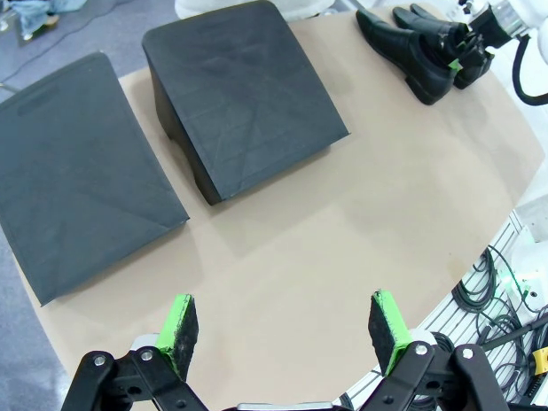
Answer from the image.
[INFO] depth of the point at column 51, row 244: 30.3 cm.
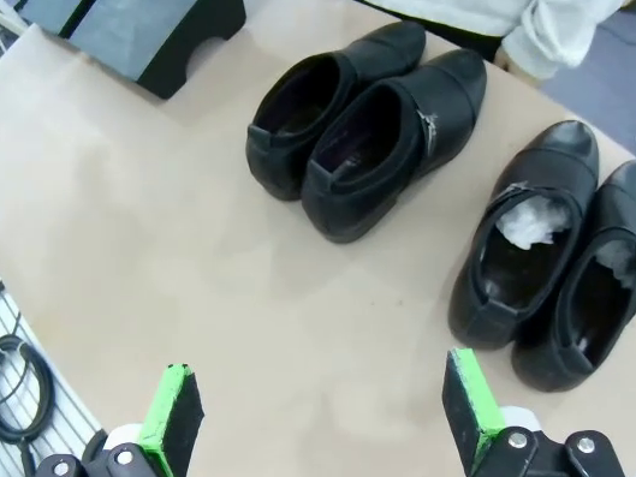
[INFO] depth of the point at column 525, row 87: 45.4 cm.
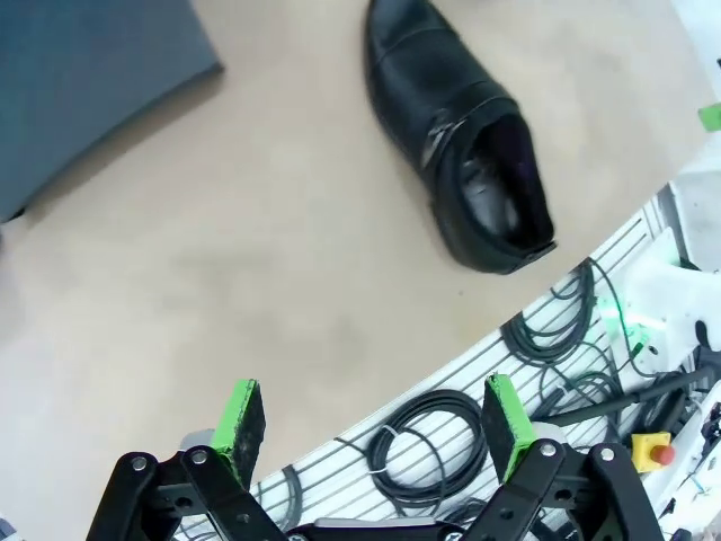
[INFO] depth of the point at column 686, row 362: 64.8 cm.
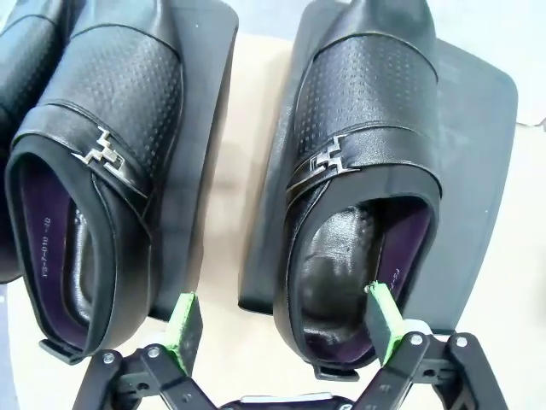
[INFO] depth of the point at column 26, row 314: 28.0 cm.
